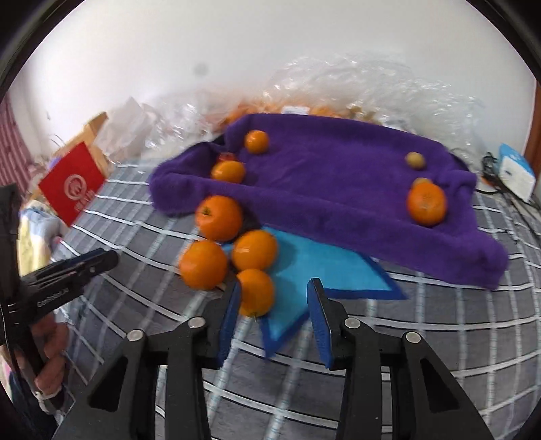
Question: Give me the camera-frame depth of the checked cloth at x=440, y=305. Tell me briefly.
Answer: About 118 mm from the camera.

